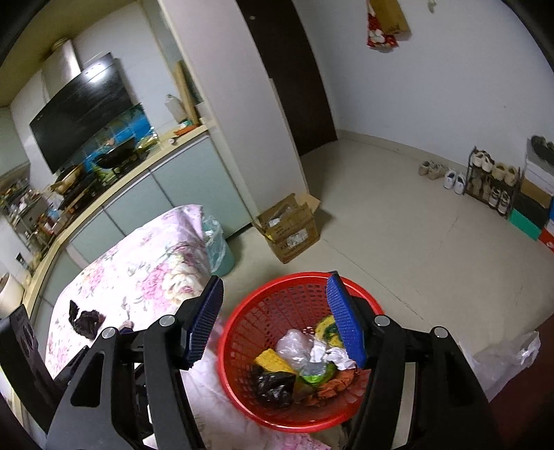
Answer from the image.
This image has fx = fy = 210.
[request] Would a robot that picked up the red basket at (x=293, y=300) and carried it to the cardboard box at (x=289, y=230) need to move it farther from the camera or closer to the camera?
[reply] Farther.
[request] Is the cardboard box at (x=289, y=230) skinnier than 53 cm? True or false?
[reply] True.
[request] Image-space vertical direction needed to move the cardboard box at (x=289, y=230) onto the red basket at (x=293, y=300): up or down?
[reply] Down.
